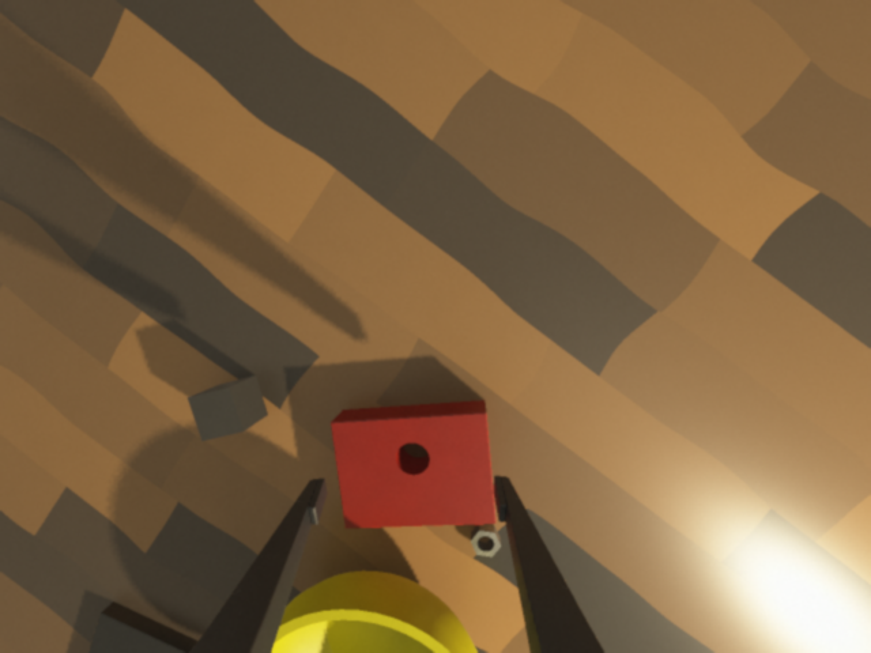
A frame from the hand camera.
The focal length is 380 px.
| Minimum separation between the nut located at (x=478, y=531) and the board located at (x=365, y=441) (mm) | 10 mm |
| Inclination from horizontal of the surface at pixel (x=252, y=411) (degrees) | 90° |
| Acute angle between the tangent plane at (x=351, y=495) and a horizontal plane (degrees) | 0° |
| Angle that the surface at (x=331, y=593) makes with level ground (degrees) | 85° |
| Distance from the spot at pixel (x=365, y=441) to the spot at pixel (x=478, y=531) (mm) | 72 mm |
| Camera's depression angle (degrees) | 81° |
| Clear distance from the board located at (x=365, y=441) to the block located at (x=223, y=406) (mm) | 39 mm |
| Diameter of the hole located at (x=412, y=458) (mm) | 16 mm |
